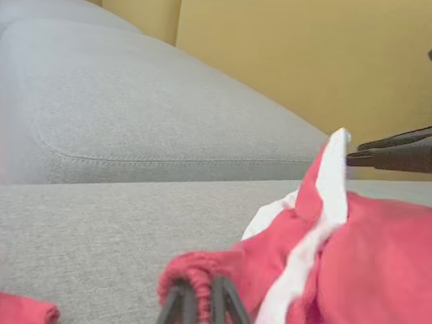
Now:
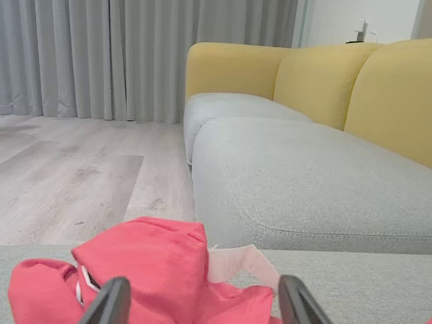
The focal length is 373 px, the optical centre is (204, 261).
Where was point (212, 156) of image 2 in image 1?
[11, 66]
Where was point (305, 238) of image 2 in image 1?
[114, 167]
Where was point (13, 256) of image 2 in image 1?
out of view
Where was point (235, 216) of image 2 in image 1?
[27, 142]
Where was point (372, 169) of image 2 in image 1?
[193, 86]
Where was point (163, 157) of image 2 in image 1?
out of view
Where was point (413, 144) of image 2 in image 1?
[239, 63]
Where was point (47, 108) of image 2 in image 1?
out of view
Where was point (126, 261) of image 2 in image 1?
out of view
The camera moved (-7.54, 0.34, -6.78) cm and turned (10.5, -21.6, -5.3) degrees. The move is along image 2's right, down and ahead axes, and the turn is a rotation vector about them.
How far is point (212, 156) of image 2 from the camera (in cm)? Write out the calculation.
Match in image 1: (11, 66)
Lens distortion: too large to triangulate
Estimated depth ~ 102.1 cm
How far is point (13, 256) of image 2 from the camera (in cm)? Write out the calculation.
Match in image 1: out of view, so can't triangulate
Estimated depth ~ 37.0 cm
